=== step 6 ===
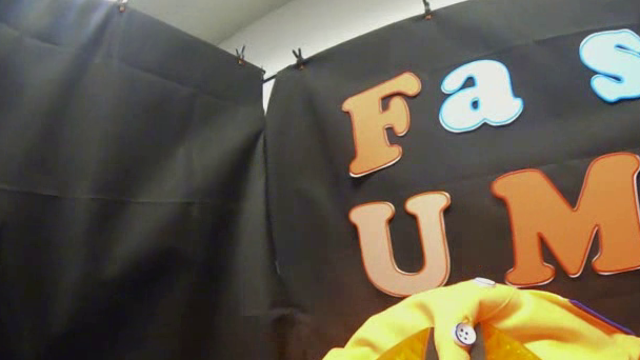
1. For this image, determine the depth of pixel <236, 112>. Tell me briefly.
It's roughly 1168 mm from the lens.
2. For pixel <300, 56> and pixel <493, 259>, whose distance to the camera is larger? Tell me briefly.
That's pixel <300, 56>.
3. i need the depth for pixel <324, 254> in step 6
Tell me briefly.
1014 mm.
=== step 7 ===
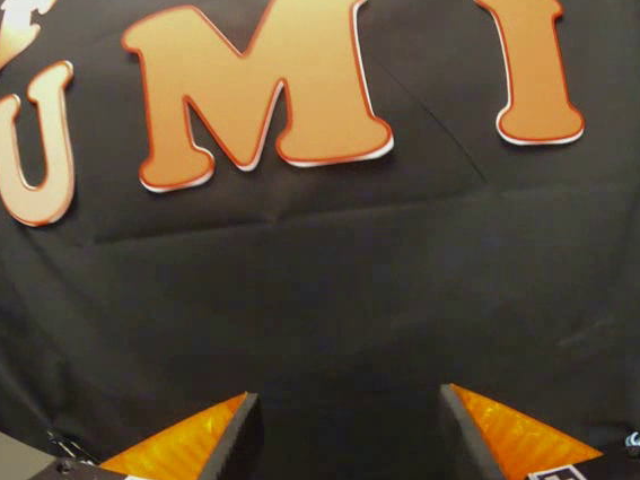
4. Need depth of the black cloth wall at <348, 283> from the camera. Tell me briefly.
Estimated at 543 mm.
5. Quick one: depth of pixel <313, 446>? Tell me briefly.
Depth: 653 mm.
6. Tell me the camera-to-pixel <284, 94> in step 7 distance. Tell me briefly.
Roughly 470 mm from the viewpoint.
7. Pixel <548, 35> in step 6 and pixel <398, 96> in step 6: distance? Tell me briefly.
508 mm or so.
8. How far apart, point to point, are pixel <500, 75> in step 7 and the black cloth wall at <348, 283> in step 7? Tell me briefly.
Approximately 435 mm.
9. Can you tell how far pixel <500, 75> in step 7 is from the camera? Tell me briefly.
Looks like 441 mm.
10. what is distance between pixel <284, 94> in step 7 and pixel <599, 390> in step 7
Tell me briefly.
I'd say 966 mm.
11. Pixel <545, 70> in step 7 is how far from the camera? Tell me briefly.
Approximately 430 mm.
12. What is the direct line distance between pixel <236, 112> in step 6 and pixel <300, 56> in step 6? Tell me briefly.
About 394 mm.
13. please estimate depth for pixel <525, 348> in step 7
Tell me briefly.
Depth: 564 mm.
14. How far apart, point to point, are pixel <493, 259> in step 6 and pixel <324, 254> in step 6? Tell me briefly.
About 499 mm apart.
